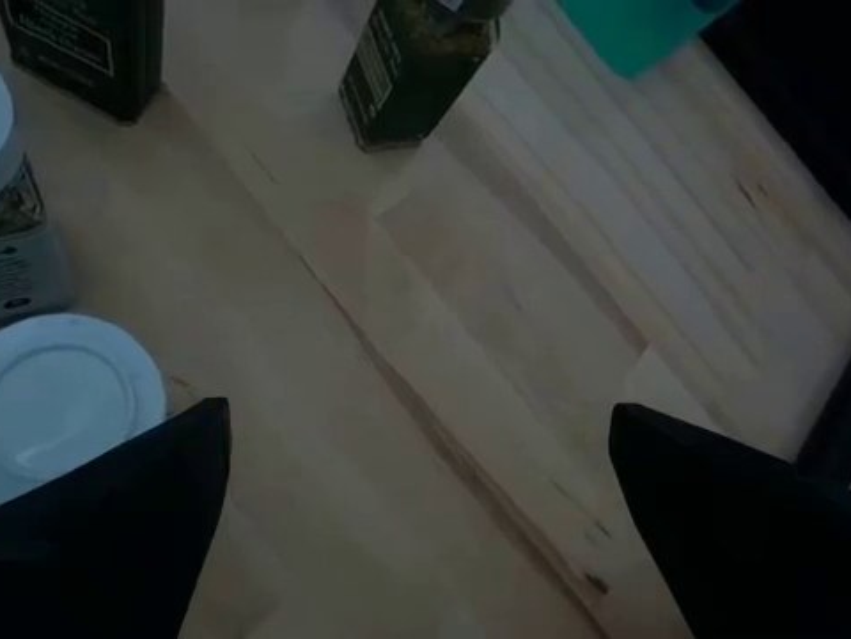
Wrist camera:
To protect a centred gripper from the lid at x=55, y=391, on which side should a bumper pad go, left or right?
left
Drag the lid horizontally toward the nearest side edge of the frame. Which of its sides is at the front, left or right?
left
